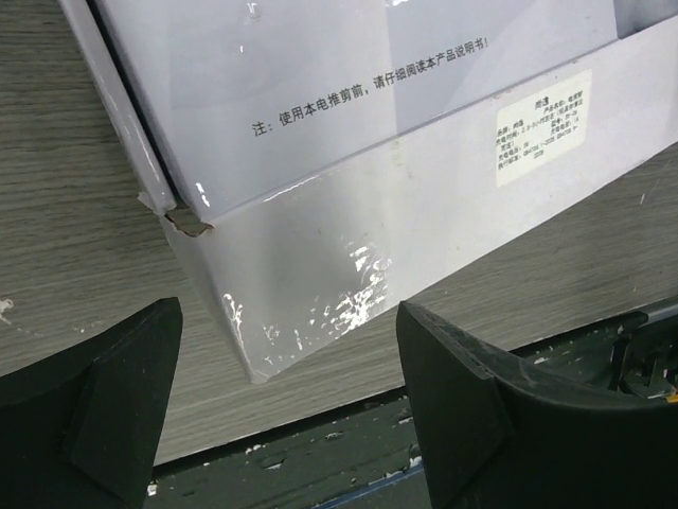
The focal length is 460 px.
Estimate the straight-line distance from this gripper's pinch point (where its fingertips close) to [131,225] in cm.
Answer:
8.7

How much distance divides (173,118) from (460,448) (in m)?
0.10

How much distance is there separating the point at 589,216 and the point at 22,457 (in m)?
0.37

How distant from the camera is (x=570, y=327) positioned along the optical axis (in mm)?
370

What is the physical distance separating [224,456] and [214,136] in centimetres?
19.3

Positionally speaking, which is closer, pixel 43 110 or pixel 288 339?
pixel 288 339

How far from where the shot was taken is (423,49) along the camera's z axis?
138mm

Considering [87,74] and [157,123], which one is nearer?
[157,123]

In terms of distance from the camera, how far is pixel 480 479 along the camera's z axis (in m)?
0.09

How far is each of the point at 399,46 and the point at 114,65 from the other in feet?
0.26

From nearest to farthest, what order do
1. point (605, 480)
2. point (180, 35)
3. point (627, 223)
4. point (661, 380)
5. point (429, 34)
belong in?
1. point (605, 480)
2. point (180, 35)
3. point (429, 34)
4. point (627, 223)
5. point (661, 380)

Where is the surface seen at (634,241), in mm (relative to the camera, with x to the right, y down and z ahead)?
(231, -10, 382)

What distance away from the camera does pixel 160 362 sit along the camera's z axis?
0.407 ft

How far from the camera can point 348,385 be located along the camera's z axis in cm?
27.3

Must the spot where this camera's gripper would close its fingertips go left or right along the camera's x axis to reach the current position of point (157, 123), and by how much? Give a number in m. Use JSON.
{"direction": "left", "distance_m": 0.026}

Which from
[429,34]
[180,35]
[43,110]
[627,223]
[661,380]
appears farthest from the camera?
[661,380]

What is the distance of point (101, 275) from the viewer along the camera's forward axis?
0.19 meters

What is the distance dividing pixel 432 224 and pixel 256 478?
0.19 meters

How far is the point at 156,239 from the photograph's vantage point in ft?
0.64

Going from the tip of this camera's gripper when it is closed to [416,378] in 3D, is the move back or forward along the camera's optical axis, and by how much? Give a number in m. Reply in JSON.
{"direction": "back", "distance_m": 0.018}

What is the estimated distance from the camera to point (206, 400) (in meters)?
0.23

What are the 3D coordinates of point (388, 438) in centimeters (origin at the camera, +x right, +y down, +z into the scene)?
(3.1, 12.0, 30.2)

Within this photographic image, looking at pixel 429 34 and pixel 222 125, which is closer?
pixel 222 125

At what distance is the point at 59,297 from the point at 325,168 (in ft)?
0.43

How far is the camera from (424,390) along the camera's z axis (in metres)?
0.12

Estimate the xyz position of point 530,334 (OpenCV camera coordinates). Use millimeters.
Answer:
(138, 58, 347)

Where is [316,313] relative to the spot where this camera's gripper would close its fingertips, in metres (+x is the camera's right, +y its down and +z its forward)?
(0.010, 0.000, -0.005)
